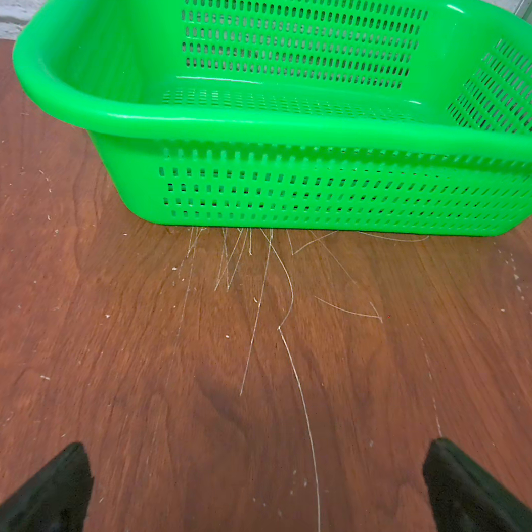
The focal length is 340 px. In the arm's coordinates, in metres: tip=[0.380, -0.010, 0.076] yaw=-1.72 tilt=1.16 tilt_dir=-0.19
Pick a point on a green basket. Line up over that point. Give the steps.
Green basket: pixel (316, 126)
Going straight down, the gripper lands at: (254, 500)
Offset right in the image ≈ 0.019 m
Offset up in the image ≈ 0.126 m
Image right, in the arm's axes = (cos(yaw), sin(yaw)) = (cos(-1.72), sin(-1.72)) = (-0.149, -0.989)
Image up, in the arm's axes = (-sin(yaw), cos(yaw)) = (0.989, -0.149)
Move = offset right × image right + offset up × image up = 0.019 × (-0.149, -0.989) + 0.126 × (0.989, -0.149) = (0.122, -0.038) m
Goal = tip + move = (0.380, -0.010) + (0.122, -0.038) = (0.502, -0.048) m
Length of the move = √(0.122² + (-0.038)²) = 0.128 m
Lined up before the move (within 0.02 m)? 0.128 ≥ 0.02, so no
